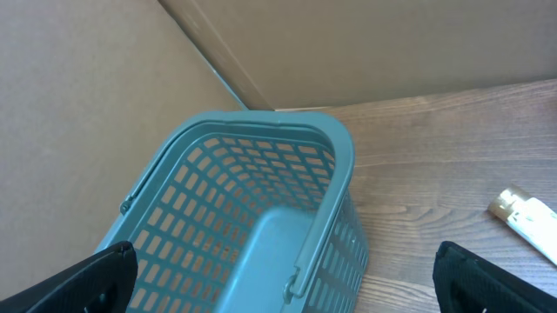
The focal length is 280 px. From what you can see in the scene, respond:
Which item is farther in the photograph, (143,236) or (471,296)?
(143,236)

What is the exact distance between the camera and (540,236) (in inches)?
13.81

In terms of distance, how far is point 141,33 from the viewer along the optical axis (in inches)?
24.39

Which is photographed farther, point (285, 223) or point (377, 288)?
point (285, 223)

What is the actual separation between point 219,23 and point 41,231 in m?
0.535

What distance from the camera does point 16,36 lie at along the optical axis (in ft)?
1.452

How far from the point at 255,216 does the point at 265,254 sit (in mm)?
74

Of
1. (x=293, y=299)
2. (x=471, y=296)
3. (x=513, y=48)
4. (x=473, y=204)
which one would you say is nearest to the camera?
(x=471, y=296)

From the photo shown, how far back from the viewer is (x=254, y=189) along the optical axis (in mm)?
530

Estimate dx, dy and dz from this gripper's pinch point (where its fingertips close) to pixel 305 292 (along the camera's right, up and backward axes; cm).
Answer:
(2.0, -6.9, -11.7)

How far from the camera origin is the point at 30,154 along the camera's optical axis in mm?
449

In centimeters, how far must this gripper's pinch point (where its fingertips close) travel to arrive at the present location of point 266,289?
45.2

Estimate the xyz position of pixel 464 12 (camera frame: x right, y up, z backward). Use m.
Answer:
(0.298, 0.233, -0.450)

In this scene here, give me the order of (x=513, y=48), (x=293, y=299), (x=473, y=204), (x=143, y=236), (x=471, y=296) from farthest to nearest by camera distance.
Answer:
(x=513, y=48), (x=473, y=204), (x=143, y=236), (x=293, y=299), (x=471, y=296)

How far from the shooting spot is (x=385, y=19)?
505 millimetres

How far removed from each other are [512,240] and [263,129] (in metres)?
0.376

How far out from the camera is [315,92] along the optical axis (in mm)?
726

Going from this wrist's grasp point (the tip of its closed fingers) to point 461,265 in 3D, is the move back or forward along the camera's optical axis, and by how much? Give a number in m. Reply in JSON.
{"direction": "back", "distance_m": 0.019}

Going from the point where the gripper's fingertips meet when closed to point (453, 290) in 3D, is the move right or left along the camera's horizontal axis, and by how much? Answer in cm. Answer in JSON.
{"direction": "right", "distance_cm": 4.9}

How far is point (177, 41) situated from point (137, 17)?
0.356 ft

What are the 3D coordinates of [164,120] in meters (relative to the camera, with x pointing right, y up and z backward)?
(-0.270, 0.086, -0.661)

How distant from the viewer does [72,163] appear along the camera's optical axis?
50.0cm

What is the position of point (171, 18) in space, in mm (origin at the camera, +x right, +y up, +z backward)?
(-262, 339, -687)

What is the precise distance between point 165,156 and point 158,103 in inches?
10.79

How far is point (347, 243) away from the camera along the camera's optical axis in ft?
1.073

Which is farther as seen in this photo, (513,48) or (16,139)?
(513,48)

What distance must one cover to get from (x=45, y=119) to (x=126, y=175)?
0.169 meters
